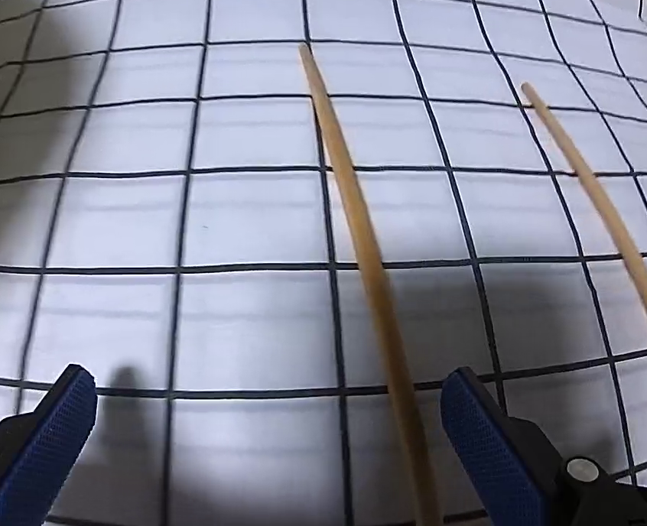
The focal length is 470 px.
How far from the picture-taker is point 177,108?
0.569 feet

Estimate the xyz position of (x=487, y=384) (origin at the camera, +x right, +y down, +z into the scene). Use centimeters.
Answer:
(4.9, 3.6, 12.9)

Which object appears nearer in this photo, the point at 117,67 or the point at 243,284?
the point at 243,284

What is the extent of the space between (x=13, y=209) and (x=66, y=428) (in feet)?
0.32

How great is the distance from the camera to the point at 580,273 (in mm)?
152

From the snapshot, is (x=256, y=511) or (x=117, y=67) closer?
(x=256, y=511)

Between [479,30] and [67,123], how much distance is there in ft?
0.67

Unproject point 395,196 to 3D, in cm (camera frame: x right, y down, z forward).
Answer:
(2.5, -2.2, 15.9)

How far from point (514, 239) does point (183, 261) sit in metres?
0.11

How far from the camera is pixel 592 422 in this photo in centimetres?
12.5

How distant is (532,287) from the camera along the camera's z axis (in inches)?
5.80

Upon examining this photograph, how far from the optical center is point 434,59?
7.93 inches

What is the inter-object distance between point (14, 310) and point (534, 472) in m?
0.15

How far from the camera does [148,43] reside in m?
0.19

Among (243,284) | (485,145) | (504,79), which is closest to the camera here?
(243,284)

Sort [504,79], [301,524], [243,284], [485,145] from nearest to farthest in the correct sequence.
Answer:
[301,524]
[243,284]
[485,145]
[504,79]

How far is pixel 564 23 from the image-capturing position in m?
0.23

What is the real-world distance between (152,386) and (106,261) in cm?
4.5

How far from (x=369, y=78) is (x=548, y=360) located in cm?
13.3

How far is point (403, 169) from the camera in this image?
16.6 cm

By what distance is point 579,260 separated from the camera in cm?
15.4

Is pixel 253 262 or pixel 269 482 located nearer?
pixel 269 482

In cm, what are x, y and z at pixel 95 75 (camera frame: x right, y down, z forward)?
(-10.1, -8.5, 18.1)
